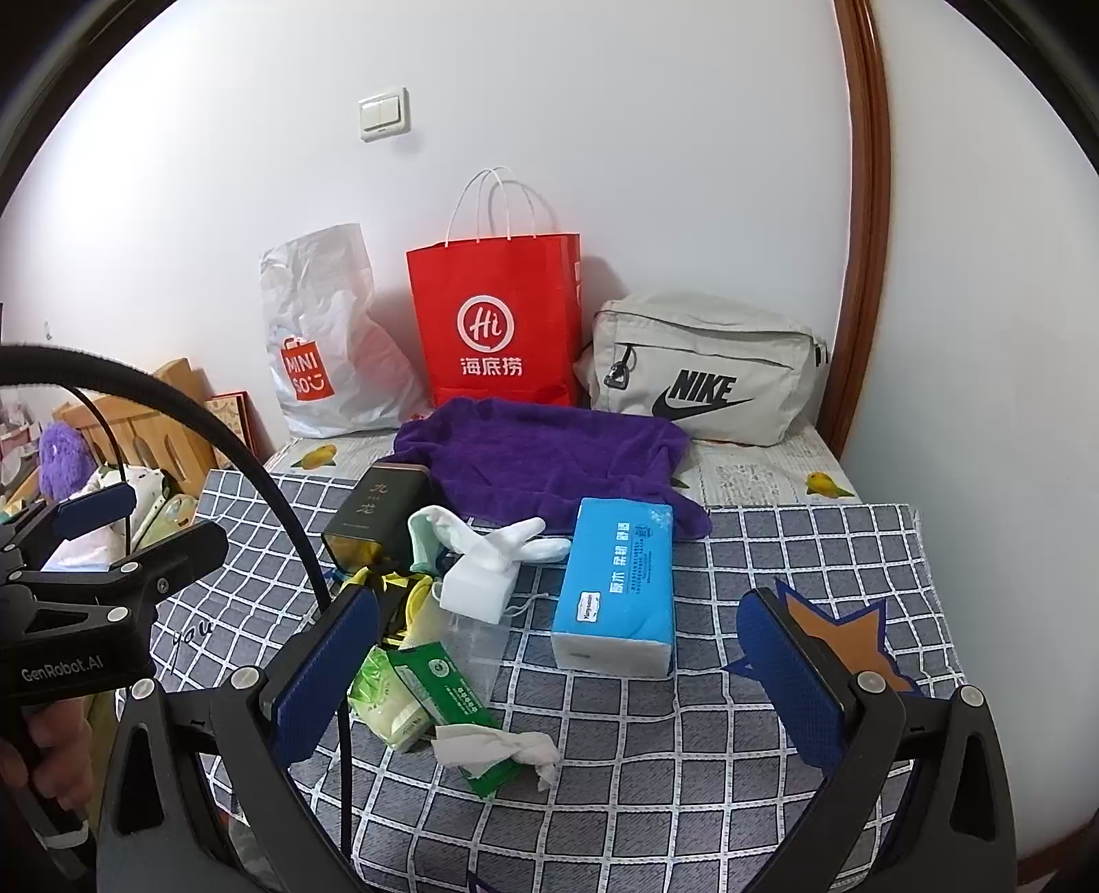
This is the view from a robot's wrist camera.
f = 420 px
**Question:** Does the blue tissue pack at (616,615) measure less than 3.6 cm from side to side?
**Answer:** No

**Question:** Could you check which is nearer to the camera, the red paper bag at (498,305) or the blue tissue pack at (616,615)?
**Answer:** The blue tissue pack

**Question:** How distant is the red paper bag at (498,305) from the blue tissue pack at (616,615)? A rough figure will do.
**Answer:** 17 in

